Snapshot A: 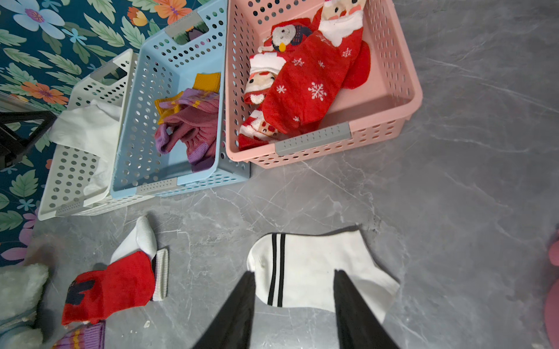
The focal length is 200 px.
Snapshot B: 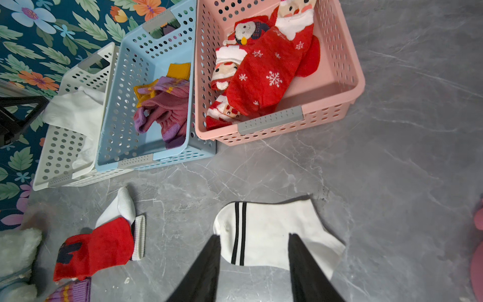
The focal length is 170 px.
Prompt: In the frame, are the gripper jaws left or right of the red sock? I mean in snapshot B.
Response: right

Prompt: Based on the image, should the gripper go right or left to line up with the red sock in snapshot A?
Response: left

